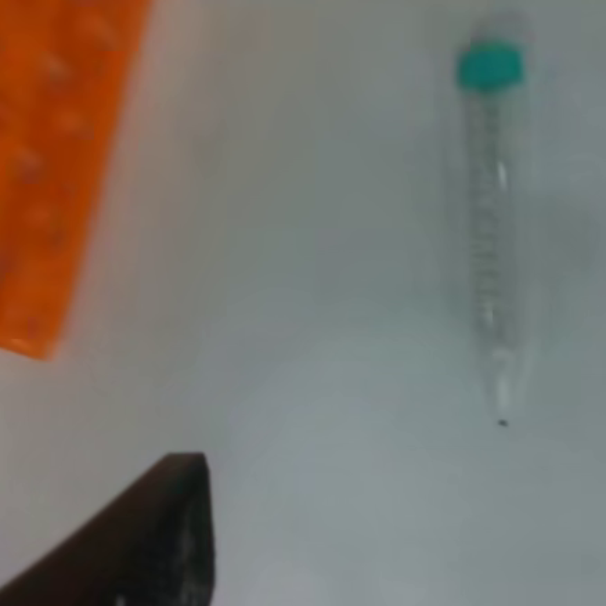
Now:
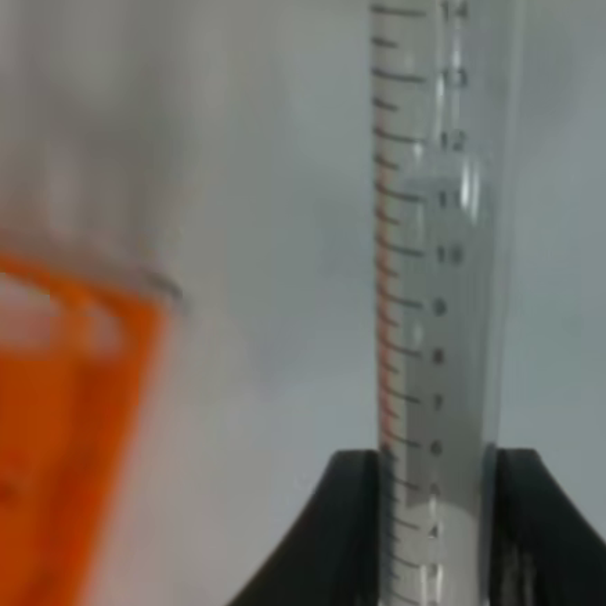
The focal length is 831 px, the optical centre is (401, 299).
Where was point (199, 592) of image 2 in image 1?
[186, 116]
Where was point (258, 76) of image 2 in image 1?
out of view
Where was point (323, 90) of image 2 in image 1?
out of view
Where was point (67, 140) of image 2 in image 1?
out of view
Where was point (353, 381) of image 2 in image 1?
out of view
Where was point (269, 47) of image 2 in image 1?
out of view
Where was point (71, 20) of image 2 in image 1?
out of view
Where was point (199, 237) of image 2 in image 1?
out of view
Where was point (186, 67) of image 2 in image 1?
out of view
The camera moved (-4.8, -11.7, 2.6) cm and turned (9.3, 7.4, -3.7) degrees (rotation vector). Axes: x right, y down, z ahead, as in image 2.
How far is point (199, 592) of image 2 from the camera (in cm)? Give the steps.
Match in image 1: (186, 116)
Lens distortion: small
Without the rotation = (186, 116) rotated by (-9.3, -7.4, 3.7) degrees = (82, 232)
Disparity in y = 232 - 592 = -360 px
Pixels from centre = 232 - 299 = -67 px
Depth = (focal length · move down - pixels from centre · move ahead) / disparity = (831 · (-11.7) - (-67) · 2.6) / (-360) = (-9722.7 - (-174.2)) / (-360) = -9548.5 / (-360) = 26.5 cm
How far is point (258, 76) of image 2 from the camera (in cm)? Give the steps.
Match in image 1: out of view, so can't triangulate
Depth ≈ 28.7 cm
